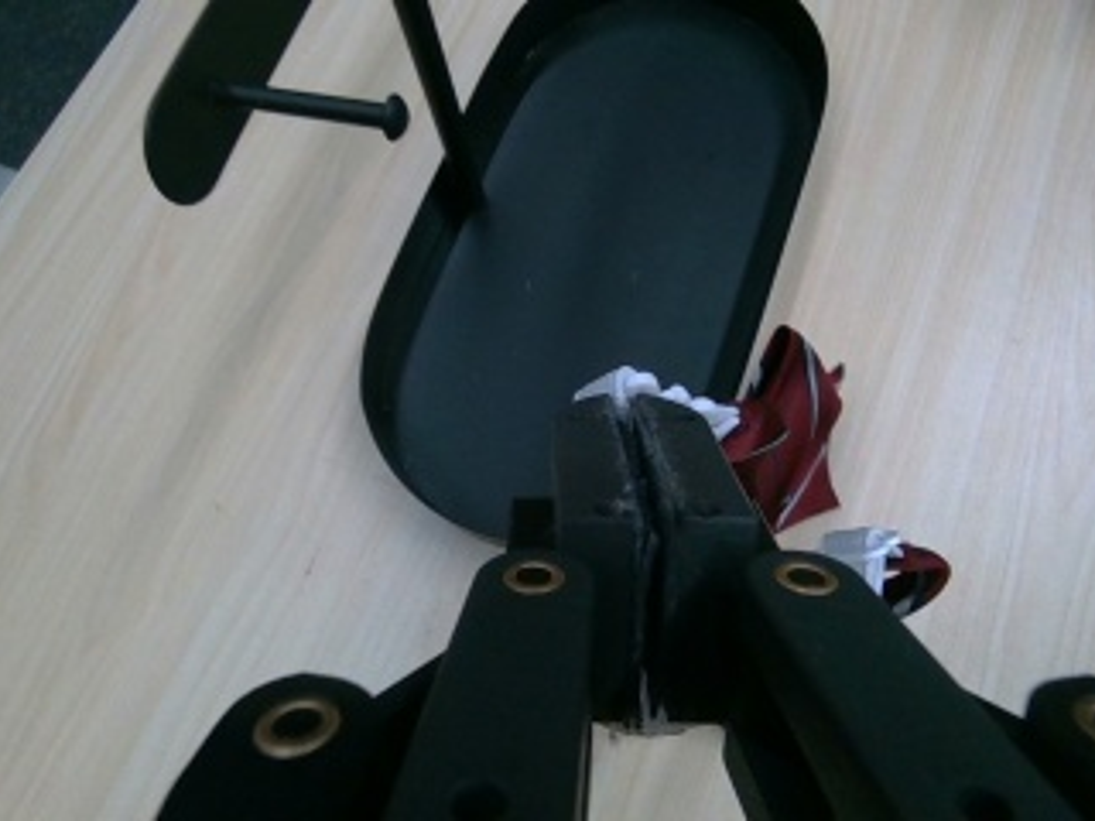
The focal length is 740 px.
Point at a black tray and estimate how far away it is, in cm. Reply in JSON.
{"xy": [645, 111], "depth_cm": 36.1}
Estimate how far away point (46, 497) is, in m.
0.33
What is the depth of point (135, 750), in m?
0.29
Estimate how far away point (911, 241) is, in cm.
33.0
